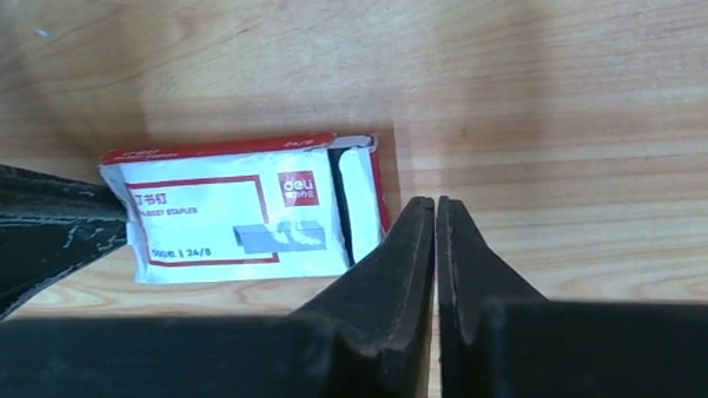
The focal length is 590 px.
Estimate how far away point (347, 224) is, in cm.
16.3
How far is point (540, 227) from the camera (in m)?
0.166
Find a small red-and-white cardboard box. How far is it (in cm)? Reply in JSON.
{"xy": [249, 209], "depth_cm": 16.2}
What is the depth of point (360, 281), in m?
0.092
